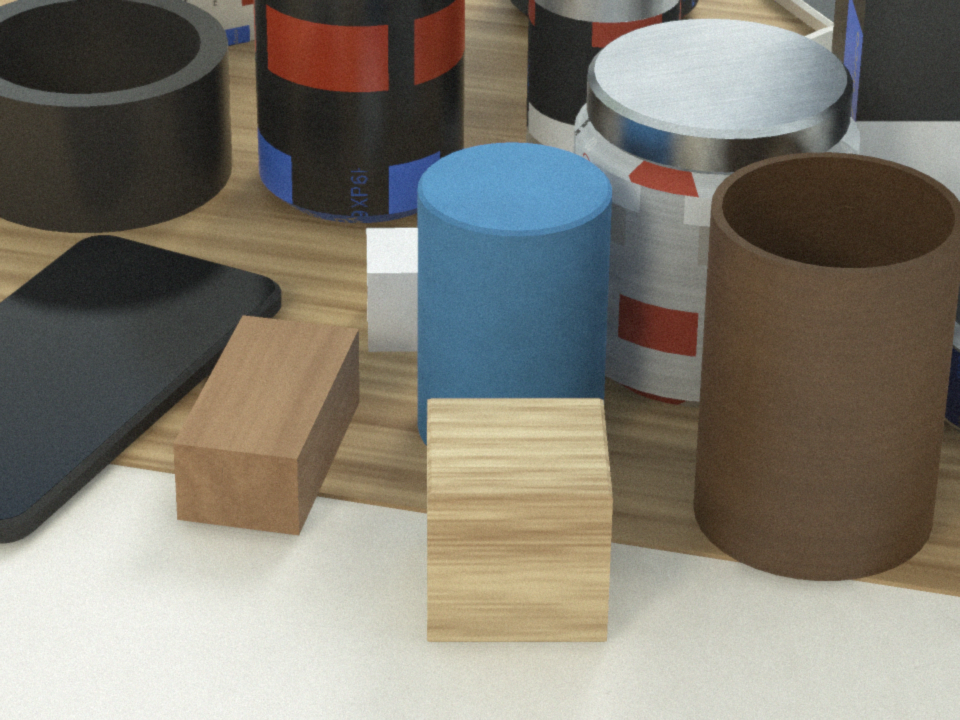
<question>Distance of the cube near (518, 520) from camera < 70 in?
A) No
B) Yes</question>
<answer>B</answer>
<question>Distance of pixel (643, 210) from camera < 18 in?
A) No
B) Yes</question>
<answer>A</answer>
<question>Distance of the cylinder near (512, 275) from camera < 20 in?
A) No
B) Yes</question>
<answer>A</answer>
<question>Distance of the block near (267, 425) from camera < 80 in?
A) Yes
B) No</question>
<answer>A</answer>
<question>Distance of pixel (323, 345) from camera < 23 in?
A) Yes
B) No</question>
<answer>B</answer>
